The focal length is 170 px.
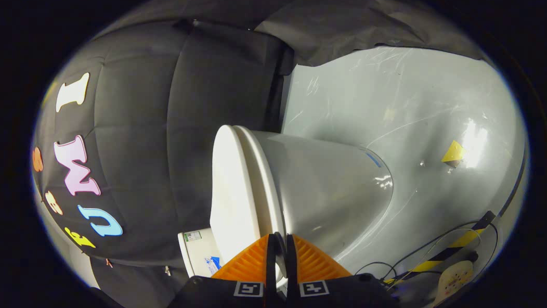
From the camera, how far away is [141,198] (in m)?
0.657

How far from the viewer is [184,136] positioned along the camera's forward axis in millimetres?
659

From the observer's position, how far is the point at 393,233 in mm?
261

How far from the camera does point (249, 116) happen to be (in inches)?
30.92

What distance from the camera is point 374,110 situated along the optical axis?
0.351 metres

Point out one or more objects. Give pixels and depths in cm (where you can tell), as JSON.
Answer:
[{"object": "glossy grey floor", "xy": [413, 105], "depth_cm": 25.1}, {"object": "small yellow triangle marker", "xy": [453, 153]}, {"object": "white toilet", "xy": [330, 194]}, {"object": "yellow-and-black striped strip", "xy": [444, 254]}]

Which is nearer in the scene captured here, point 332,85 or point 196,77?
point 332,85

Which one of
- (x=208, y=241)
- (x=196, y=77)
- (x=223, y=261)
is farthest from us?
(x=196, y=77)

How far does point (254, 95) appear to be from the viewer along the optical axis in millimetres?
742

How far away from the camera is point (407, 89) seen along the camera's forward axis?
25.8 cm

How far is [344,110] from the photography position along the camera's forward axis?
0.448 meters

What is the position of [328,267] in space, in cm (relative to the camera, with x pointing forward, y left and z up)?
(7.4, -3.2, -7.5)

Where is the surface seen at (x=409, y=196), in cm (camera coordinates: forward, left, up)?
(24.9, -27.1, -8.9)

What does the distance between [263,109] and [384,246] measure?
78.3cm

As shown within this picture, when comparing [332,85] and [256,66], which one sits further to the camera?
[256,66]

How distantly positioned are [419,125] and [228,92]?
2.229 feet

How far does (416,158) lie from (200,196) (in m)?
0.968

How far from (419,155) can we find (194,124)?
757mm
